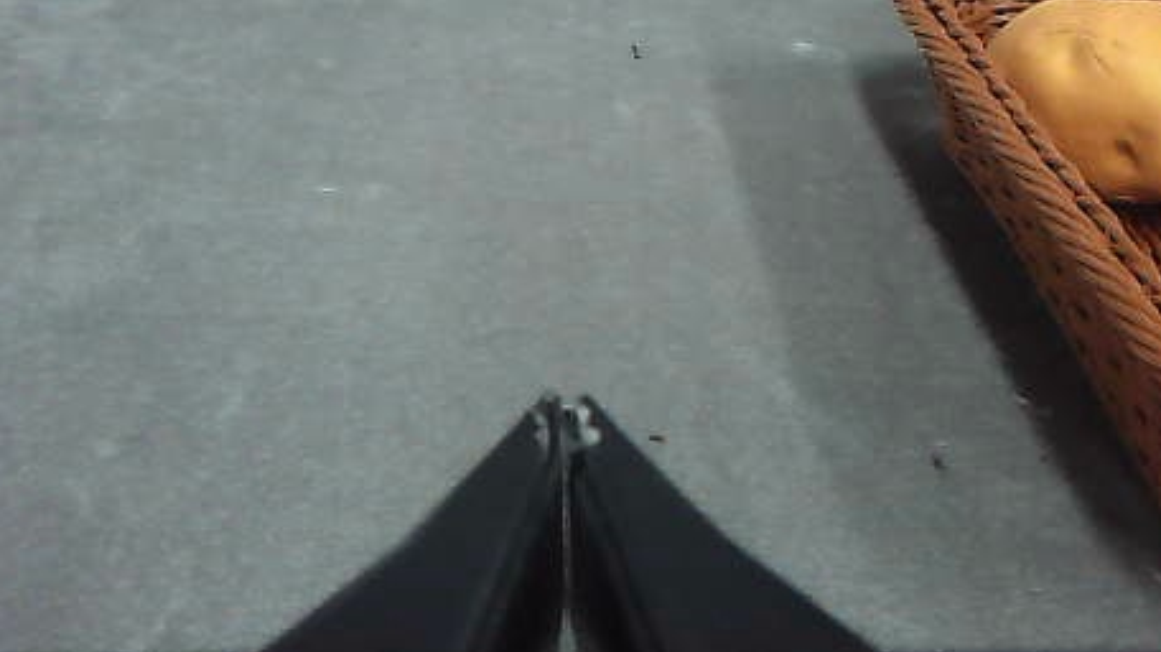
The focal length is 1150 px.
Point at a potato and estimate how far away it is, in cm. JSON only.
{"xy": [1144, 92], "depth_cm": 35.0}
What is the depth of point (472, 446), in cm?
30.2
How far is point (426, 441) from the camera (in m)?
0.30
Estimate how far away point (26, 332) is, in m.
0.34
